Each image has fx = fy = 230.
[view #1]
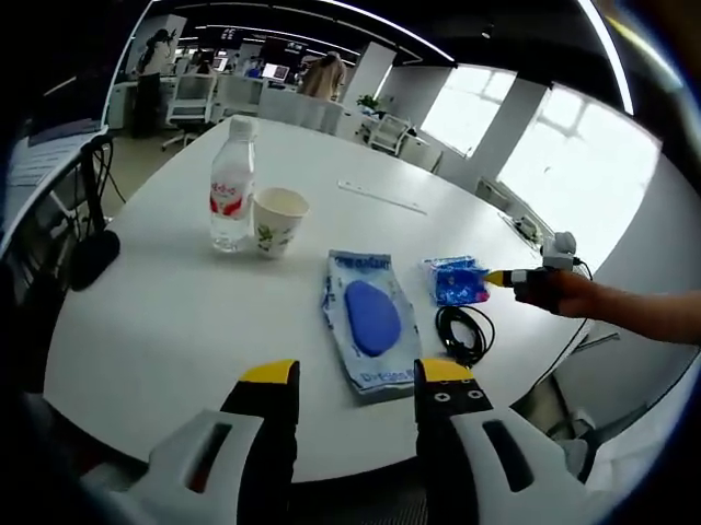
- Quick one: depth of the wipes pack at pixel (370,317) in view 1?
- About 0.289 m.
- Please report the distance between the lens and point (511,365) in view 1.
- Looks like 0.338 m.
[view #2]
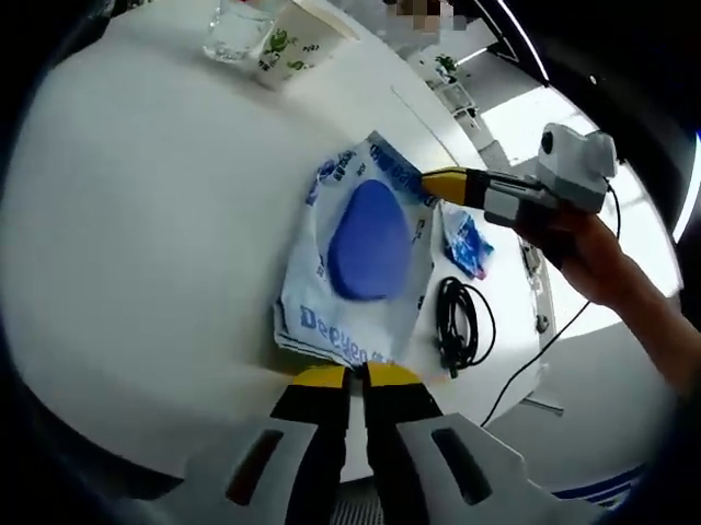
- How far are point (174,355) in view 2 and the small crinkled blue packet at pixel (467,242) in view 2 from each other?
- About 0.357 m.
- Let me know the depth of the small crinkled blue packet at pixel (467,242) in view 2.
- The camera is 0.322 m from the small crinkled blue packet at pixel (467,242) in view 2.
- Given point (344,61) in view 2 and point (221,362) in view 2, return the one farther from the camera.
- My answer is point (344,61) in view 2.
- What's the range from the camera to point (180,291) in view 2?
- Roughly 0.083 m.
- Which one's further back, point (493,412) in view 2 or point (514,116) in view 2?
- The more distant is point (514,116) in view 2.
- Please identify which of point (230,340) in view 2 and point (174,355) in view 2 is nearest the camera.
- Looks like point (174,355) in view 2.
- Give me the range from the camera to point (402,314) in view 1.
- 0.318 m from the camera.
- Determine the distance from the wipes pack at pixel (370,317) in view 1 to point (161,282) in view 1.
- 0.269 m or so.
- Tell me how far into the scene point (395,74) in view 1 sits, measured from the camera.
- It's about 5.099 m away.
